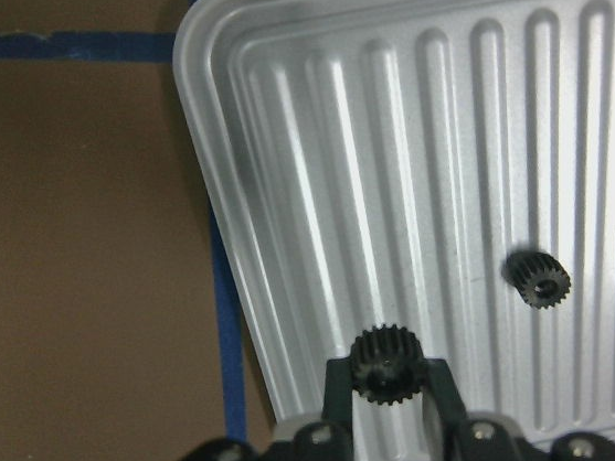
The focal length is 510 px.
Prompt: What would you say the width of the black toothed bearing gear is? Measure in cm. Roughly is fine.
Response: 2

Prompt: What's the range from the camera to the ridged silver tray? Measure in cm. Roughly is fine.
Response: 20

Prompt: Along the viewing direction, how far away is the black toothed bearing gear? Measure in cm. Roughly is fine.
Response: 14

